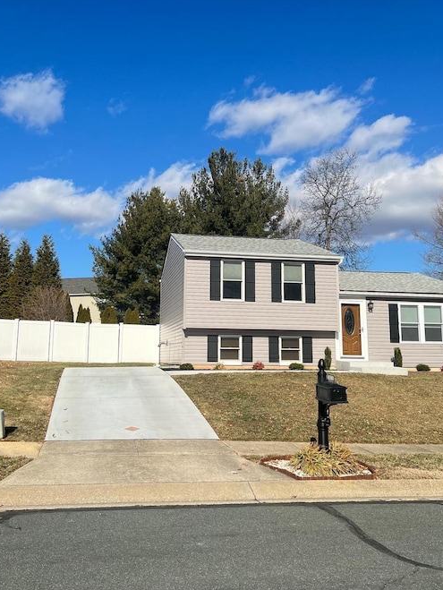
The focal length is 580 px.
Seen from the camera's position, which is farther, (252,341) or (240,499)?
(252,341)

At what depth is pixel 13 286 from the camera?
42.7 m

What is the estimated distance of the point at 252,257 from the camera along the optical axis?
927 inches

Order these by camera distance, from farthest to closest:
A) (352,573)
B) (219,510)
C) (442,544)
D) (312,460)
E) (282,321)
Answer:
(282,321), (312,460), (219,510), (442,544), (352,573)

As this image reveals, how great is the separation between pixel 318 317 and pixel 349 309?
1741mm

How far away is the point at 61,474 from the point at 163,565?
12.3ft

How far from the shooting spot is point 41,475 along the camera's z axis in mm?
8300

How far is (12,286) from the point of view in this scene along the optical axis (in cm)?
4260

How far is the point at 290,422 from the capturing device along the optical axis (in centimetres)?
1300

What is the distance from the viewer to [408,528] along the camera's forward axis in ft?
21.3

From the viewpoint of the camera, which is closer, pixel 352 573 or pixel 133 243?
pixel 352 573

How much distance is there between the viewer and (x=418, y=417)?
14.4 m

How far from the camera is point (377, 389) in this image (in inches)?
679

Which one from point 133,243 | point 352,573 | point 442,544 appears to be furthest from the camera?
point 133,243

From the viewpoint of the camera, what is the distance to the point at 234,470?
900 cm

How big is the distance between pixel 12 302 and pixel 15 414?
31.4 metres

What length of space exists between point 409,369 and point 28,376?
1520 cm

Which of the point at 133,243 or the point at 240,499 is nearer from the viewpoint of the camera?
the point at 240,499

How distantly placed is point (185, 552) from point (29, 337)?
2350 cm

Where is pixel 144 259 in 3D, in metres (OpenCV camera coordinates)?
(-5.46, -2.55, 41.14)

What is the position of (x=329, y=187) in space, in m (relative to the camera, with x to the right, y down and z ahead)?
(7.79, -7.73, 41.53)

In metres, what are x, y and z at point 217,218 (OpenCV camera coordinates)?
(-0.32, -5.39, 40.92)

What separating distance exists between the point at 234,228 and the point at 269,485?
111 feet
